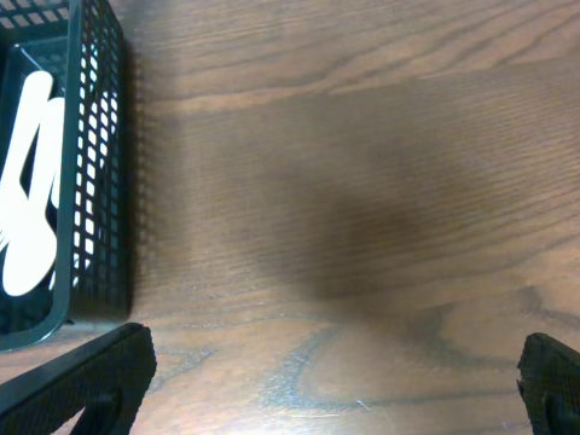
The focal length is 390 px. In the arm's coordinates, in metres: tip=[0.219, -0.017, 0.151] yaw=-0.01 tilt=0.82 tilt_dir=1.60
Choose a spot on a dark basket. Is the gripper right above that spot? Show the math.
Dark basket: at (96, 73)
Where the gripper would land: (344, 369)
Offset right in the picture ≈ -0.170 m
Offset up in the picture ≈ 0.189 m
Picture right, in the arm's axes = (cos(yaw), sin(yaw)) = (cos(-0.01), sin(-0.01)) = (1.000, -0.010)
Picture up, in the arm's axes = (-sin(yaw), cos(yaw)) = (0.010, 1.000)
Move = offset right · picture right + offset up · picture up = -0.170 · (1.000, -0.010) + 0.189 · (0.010, 1.000) = (-0.168, 0.191) m
Goal = tip + move = (0.219, -0.017) + (-0.168, 0.191) = (0.051, 0.174) m
Distance to move = √((-0.168)² + 0.191²) = 0.254 m
Lined up (within 0.02 m)? 0.254 ≥ 0.02, so no
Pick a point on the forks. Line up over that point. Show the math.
Forks: at (6, 198)
Where the gripper would land: (344, 369)
Offset right in the picture ≈ -0.251 m
Offset up in the picture ≈ 0.116 m
Picture right, in the arm's axes = (cos(yaw), sin(yaw)) = (cos(-0.01), sin(-0.01)) = (1.000, -0.010)
Picture up, in the arm's axes = (-sin(yaw), cos(yaw)) = (0.010, 1.000)
Move = offset right · picture right + offset up · picture up = -0.251 · (1.000, -0.010) + 0.116 · (0.010, 1.000) = (-0.250, 0.119) m
Goal = tip + move = (0.219, -0.017) + (-0.250, 0.119) = (-0.031, 0.102) m
Distance to move = √((-0.250)² + 0.119²) = 0.277 m
Lined up before the move (within 0.02 m)? 0.277 ≥ 0.02, so no
